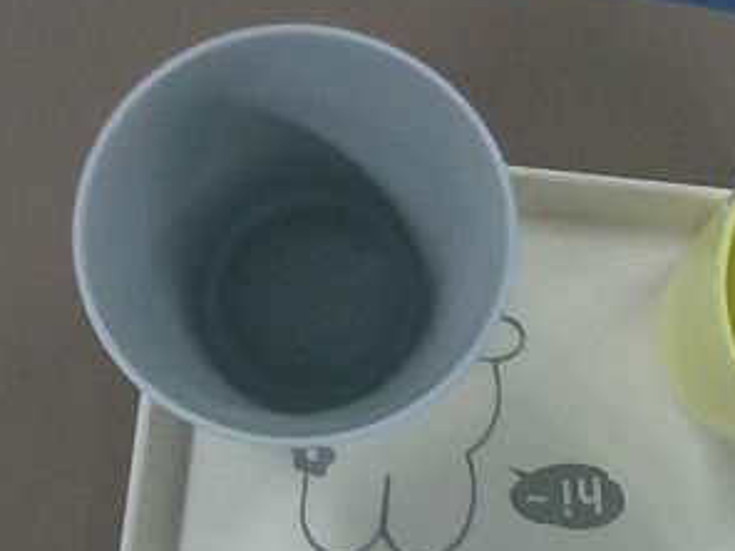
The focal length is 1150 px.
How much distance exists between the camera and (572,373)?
277 millimetres

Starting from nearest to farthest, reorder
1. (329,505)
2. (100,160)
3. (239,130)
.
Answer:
(100,160) < (239,130) < (329,505)

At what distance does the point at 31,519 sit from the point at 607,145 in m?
0.164

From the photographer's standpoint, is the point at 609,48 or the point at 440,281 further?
the point at 609,48

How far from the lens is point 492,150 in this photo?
0.198 meters

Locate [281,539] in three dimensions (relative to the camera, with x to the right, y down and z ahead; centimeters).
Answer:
(-2.0, 6.2, 26.9)

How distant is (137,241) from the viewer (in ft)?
0.776

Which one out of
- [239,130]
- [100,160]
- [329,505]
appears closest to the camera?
[100,160]

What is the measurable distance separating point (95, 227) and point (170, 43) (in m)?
0.088

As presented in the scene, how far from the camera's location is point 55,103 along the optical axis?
0.936 ft

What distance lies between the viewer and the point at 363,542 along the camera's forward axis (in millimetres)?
270

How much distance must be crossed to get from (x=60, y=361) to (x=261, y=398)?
50 millimetres

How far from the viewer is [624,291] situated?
0.280 metres

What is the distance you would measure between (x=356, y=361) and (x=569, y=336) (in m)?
0.052

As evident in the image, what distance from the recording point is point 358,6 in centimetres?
29.1

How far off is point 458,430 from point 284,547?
49mm

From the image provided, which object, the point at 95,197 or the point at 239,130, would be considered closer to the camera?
the point at 95,197

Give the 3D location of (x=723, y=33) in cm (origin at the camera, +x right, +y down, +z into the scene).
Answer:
(9.1, -6.2, 29.2)

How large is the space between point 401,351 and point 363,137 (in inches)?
2.02

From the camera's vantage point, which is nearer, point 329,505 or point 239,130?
point 239,130

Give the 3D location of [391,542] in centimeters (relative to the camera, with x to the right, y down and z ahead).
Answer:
(0.6, 6.3, 27.0)

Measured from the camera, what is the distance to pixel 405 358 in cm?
26.3

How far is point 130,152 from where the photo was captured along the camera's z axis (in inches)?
8.85
